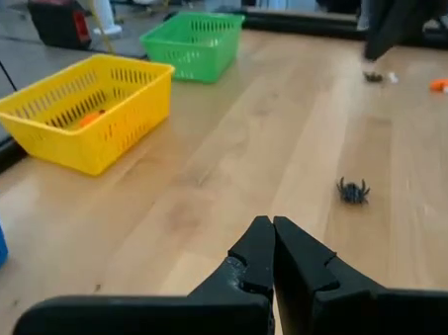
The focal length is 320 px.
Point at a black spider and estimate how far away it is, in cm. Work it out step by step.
Pixel: (354, 194)
Endpoints: (338, 189), (368, 193)
Size in pixels = sqrt((368 - 338)^2 + (193 - 189)^2) = 30 px
True size ≈ 2.5 cm
Distance = focal length * true size / size in pixels = 320 * 2.5 / 30 = 26.7 cm
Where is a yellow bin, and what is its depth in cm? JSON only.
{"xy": [119, 85], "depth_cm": 38.6}
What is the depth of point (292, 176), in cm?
29.5
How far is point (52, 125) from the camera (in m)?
0.339
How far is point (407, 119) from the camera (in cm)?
37.0
